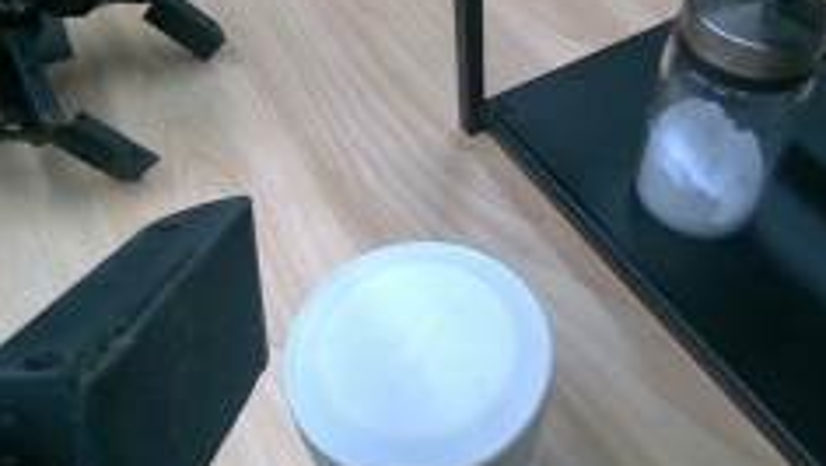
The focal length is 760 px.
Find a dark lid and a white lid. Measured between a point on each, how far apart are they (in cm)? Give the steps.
Dark lid: at (754, 22), depth: about 25.4 cm
White lid: at (418, 369), depth: about 14.6 cm
Difference in the image plane: about 13.2 cm
Depth difference = 25.4 - 14.6 = 10.8 cm
Total distance = sqrt(difference in the image plane^2 + depth difference^2) = sqrt(13.2^2 + 10.8^2) = 17.1 cm
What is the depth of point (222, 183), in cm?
34.7
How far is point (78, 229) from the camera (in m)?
0.326
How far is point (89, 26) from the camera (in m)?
0.421
